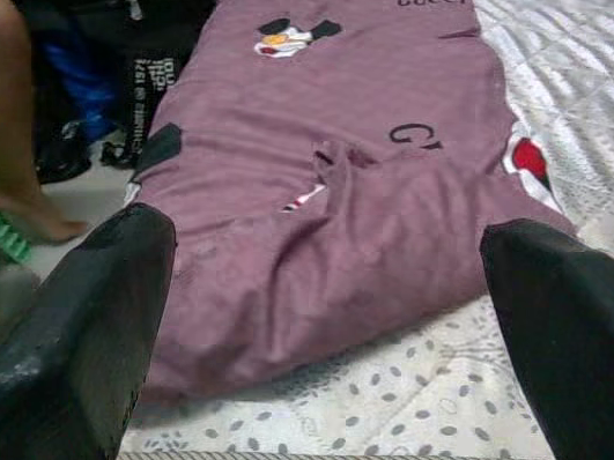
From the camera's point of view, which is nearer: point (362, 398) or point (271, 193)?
Point (362, 398)
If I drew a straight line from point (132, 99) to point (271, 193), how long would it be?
0.833 m
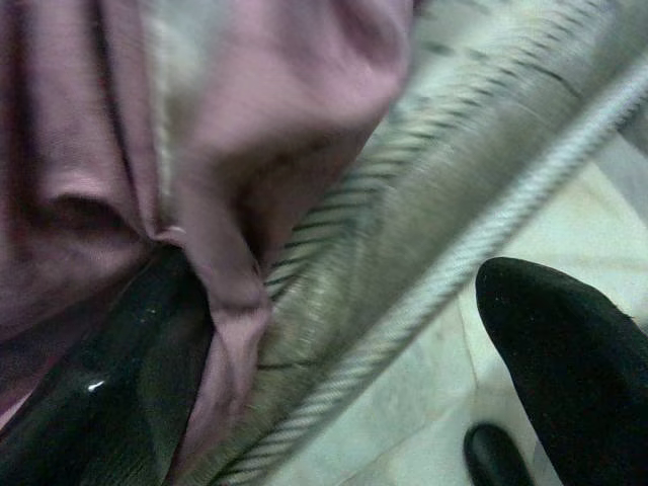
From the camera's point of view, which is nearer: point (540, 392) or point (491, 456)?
Point (540, 392)
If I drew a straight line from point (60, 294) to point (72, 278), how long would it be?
0.004 m
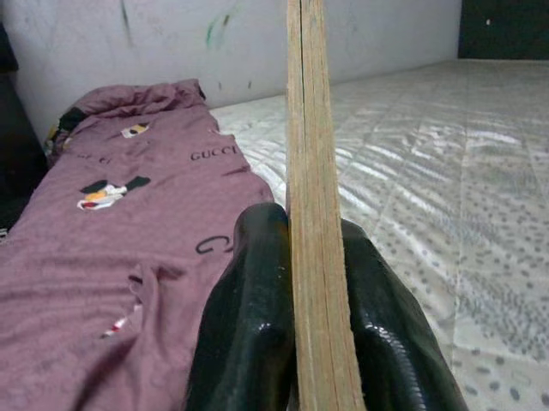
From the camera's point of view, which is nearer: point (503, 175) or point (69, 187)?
Point (503, 175)
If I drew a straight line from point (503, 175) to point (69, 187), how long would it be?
0.787 m
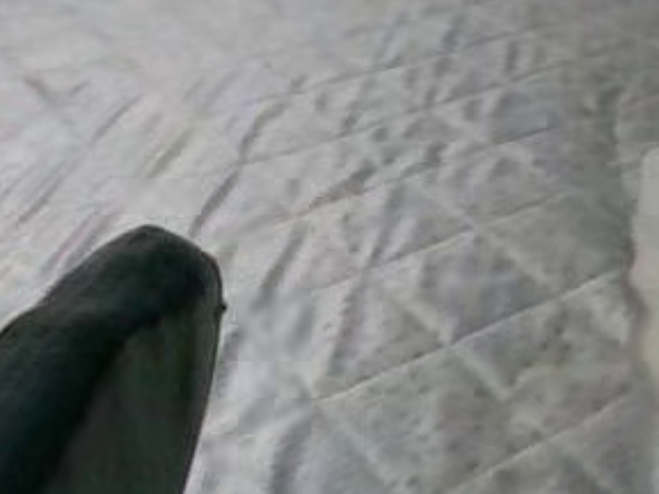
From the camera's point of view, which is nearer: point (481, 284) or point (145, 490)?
Point (145, 490)
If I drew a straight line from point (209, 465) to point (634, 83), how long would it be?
0.574 m
